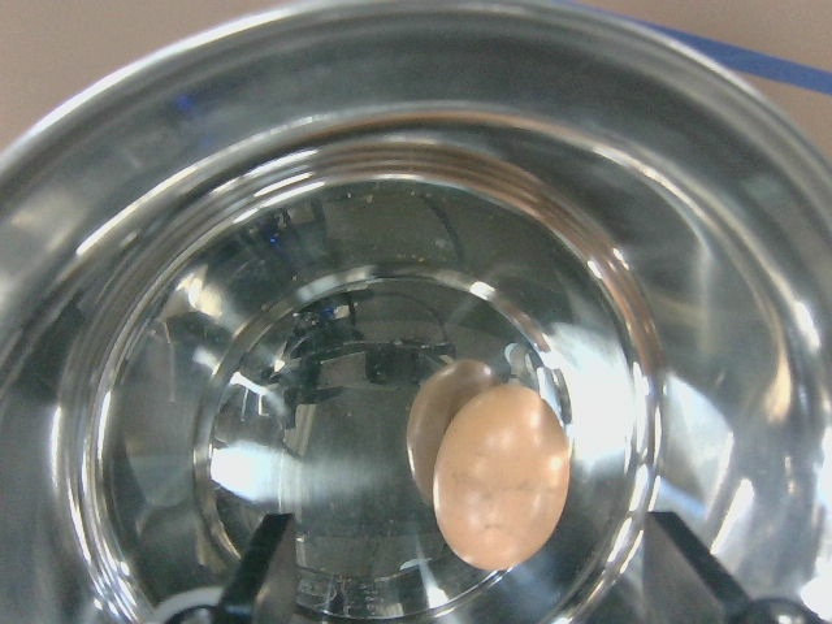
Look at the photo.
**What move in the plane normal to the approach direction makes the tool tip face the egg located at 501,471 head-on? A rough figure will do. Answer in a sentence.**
To point right at the egg located at 501,471, I need to shift 13 mm to the right and 5 mm up.

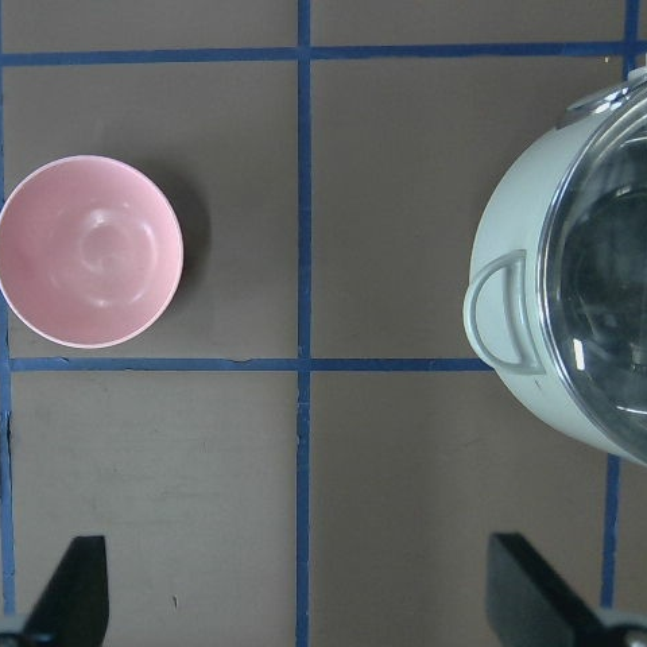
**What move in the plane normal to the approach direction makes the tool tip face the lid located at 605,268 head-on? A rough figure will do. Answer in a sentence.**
To point right at the lid located at 605,268, I need to shift 242 mm to the right and 68 mm up.

